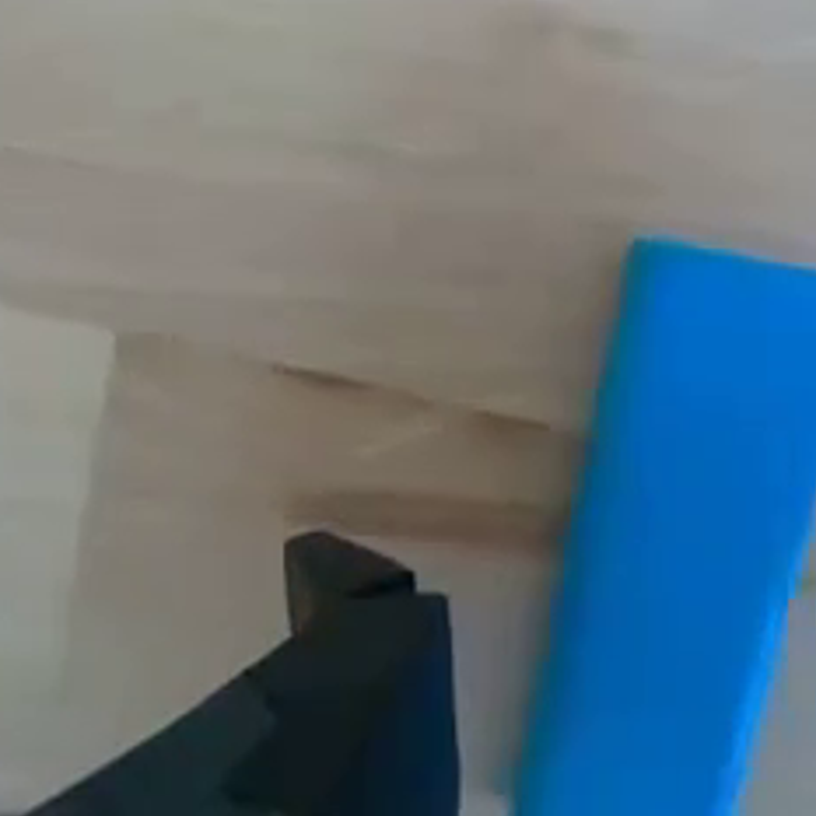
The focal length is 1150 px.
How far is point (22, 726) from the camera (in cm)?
15.0
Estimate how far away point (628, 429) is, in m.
0.122
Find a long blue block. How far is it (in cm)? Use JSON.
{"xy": [740, 323], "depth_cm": 12.0}
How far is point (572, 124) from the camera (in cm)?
13.3
